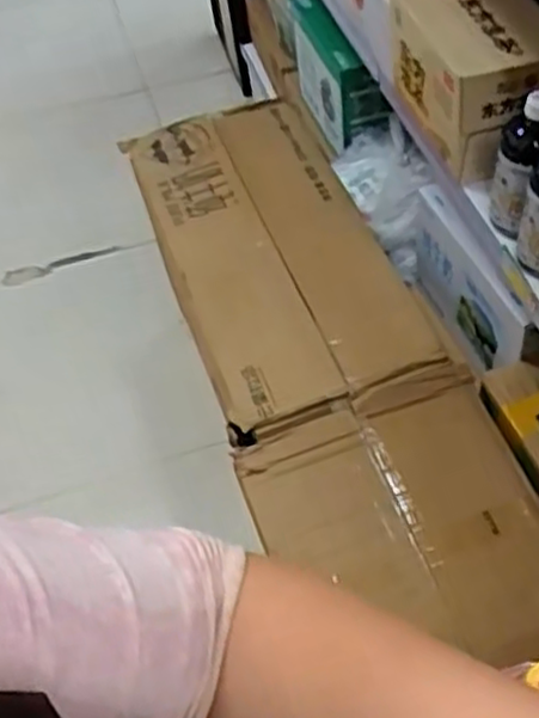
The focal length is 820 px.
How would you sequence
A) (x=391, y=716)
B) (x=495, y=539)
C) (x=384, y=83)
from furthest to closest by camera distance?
(x=384, y=83) → (x=495, y=539) → (x=391, y=716)

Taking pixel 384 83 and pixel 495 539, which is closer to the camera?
pixel 495 539

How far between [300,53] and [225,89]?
0.603 m

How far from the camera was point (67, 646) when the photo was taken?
0.251 m

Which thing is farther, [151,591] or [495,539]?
[495,539]

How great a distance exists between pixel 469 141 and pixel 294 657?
0.842 meters

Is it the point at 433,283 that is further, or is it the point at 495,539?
the point at 433,283

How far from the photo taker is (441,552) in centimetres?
95.6

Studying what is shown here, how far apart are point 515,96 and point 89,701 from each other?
2.950 feet

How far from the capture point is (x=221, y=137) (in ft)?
4.685

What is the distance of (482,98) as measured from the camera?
97.7cm

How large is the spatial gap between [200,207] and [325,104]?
45.1 centimetres

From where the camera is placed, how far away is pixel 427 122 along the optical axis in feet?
3.750

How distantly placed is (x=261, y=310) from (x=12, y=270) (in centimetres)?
82.1

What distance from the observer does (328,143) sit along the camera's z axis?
5.618 feet

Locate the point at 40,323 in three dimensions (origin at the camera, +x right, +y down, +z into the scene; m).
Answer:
(-0.513, -0.074, 1.953)

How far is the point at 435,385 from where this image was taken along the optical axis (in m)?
1.060

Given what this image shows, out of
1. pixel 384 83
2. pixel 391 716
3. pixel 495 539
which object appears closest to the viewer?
pixel 391 716

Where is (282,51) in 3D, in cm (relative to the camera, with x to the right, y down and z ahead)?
(4.0, -69.2, 194.2)

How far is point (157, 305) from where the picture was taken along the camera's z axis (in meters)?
1.901

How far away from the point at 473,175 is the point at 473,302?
224mm

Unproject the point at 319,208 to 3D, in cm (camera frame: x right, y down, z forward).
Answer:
(8.8, -24.5, 137.9)

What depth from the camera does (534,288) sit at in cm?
93.3
